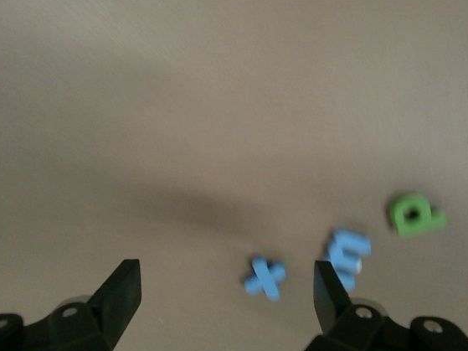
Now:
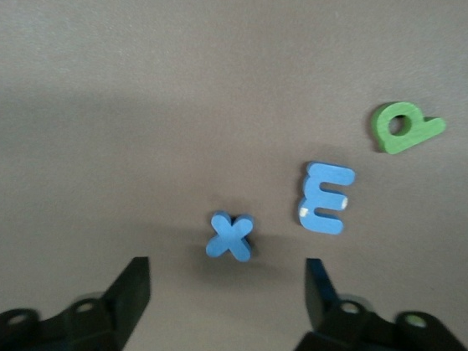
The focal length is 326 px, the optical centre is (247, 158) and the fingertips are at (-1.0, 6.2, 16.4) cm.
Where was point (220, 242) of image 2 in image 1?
[257, 282]
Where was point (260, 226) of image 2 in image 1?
[291, 275]
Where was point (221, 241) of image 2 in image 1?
[258, 282]
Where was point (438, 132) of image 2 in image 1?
[439, 225]
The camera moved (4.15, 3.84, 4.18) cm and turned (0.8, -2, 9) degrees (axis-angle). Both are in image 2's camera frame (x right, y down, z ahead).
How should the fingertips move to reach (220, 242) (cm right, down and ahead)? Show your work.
In image 1: (257, 282)
Lens distortion: small
With the camera's turn undone = (257, 282) rotated by (-0.8, 2, -9) degrees = (288, 284)
Parallax in x = 288 - 220 = 68 px
Pixels from centre = 288 - 247 = 41 px
Depth = (focal length * move right - pixels from centre * move ahead) / parallax = (326 * 4.15 - 41 * 4.18) / 68 = (1352.9 - 171.38) / 68 = 1181.52 / 68 = 17.4 cm
Right of the camera = (x - centre x) * depth / focal length = (220 - 247) * 17.4 / 326 = -1.4 cm
Down from the camera = (y - centre y) * depth / focal length = (242 - 158) * 17.4 / 326 = 4.5 cm
Offset = (right, down, depth) - fingertips = (-1.4, 4.5, 17.4) - (-1.0, 6.2, 16.4) = (-0.4, -1.7, 1.0) cm
Between the fingers? maybe
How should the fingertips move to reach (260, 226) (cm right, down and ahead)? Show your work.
In image 1: (291, 275)
Lens distortion: small
With the camera's turn undone = (291, 275) rotated by (-0.8, 2, -9) degrees = (321, 272)
Parallax in x = 321 - 260 = 61 px
Pixels from centre = 321 - 247 = 74 px
Depth = (focal length * move right - pixels from centre * move ahead) / parallax = (326 * 4.15 - 74 * 4.18) / 61 = (1352.9 - 309.32) / 61 = 1043.58 / 61 = 17.1 cm
Right of the camera = (x - centre x) * depth / focal length = (260 - 247) * 17.1 / 326 = 0.7 cm
Down from the camera = (y - centre y) * depth / focal length = (226 - 158) * 17.1 / 326 = 3.6 cm
Offset = (right, down, depth) - fingertips = (0.7, 3.6, 17.1) - (-1.0, 6.2, 16.4) = (1.7, -2.6, 0.7) cm
Between the fingers? no
